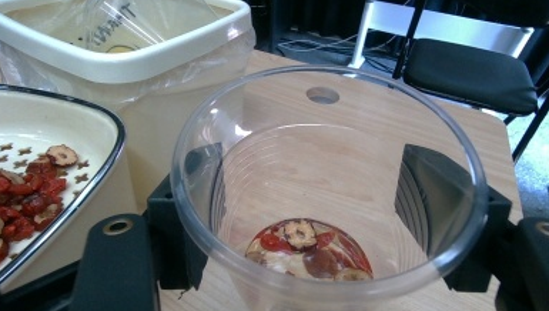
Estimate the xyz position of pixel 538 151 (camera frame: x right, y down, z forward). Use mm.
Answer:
(1173, -16, 1344)

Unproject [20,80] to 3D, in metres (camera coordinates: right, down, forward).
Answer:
(-0.183, -0.054, 0.225)

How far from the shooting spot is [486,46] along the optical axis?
1453 millimetres

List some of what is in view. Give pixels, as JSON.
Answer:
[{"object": "clear plastic cup", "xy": [328, 196]}]

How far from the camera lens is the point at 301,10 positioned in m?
2.100

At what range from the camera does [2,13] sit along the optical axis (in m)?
0.237

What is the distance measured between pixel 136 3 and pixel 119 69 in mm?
191

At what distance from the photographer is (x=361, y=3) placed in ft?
6.193

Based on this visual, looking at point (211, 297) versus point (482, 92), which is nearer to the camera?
point (211, 297)

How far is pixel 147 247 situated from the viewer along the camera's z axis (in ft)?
0.202

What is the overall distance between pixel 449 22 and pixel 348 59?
1.967 ft

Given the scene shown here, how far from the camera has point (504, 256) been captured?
2.68 inches

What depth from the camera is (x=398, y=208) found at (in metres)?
0.124

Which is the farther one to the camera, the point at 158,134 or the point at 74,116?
the point at 158,134

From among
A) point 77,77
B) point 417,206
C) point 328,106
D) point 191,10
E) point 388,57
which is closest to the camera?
point 417,206

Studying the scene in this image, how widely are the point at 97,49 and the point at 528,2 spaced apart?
92.1 cm

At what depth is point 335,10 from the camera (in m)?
1.988

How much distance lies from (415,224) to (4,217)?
0.169 meters
